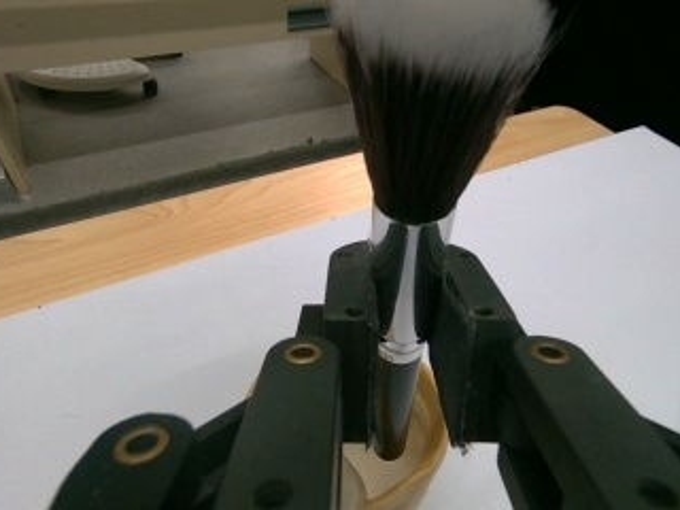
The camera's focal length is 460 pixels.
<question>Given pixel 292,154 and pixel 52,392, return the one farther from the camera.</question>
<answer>Pixel 292,154 is farther.</answer>
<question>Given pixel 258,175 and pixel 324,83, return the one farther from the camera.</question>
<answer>Pixel 324,83 is farther.</answer>
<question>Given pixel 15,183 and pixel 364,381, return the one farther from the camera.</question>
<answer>Pixel 15,183 is farther.</answer>
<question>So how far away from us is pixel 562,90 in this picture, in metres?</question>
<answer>Roughly 1.34 m.</answer>
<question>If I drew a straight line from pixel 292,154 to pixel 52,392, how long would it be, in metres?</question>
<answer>Estimated: 1.33 m.</answer>
